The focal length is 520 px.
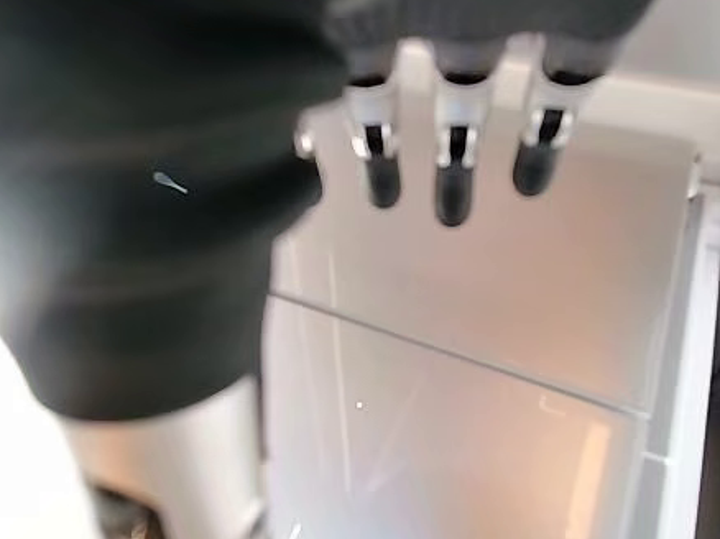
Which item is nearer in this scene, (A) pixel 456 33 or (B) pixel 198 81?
(B) pixel 198 81

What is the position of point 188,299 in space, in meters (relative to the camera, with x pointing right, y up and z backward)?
(-0.023, -0.004, -0.070)

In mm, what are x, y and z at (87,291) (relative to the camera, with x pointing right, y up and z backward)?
(-33, -3, -66)

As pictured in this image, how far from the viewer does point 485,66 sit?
0.453 feet

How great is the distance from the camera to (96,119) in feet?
0.187

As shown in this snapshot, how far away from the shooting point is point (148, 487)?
0.273ft

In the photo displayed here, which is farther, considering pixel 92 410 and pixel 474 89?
pixel 474 89

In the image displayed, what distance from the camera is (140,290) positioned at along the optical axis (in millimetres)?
67

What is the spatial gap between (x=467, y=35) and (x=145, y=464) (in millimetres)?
83

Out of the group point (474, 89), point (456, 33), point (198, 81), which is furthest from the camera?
point (474, 89)

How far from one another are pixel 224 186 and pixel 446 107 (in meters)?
0.115

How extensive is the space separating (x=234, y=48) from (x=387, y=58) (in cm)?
7.9

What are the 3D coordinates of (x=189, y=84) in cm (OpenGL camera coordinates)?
(-1.8, 1.9, -5.8)

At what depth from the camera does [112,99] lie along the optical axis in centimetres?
5.6

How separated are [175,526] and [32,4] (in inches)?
3.06

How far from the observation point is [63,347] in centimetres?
7.0

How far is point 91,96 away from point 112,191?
1.1 centimetres

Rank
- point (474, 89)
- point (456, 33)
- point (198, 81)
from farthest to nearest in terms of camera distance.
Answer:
point (474, 89)
point (456, 33)
point (198, 81)

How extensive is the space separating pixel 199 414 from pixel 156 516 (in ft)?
0.075

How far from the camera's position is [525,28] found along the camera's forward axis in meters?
0.083

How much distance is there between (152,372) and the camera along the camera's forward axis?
2.89 inches

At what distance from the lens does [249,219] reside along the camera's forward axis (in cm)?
6.9
